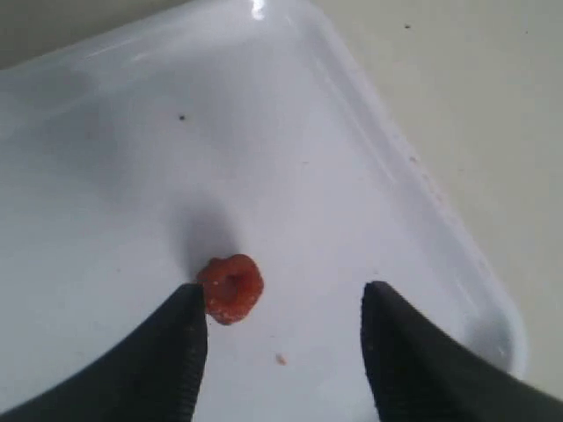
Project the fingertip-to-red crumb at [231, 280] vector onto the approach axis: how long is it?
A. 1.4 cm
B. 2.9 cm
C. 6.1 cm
B. 2.9 cm
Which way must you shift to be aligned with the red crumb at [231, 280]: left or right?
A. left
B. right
A. left
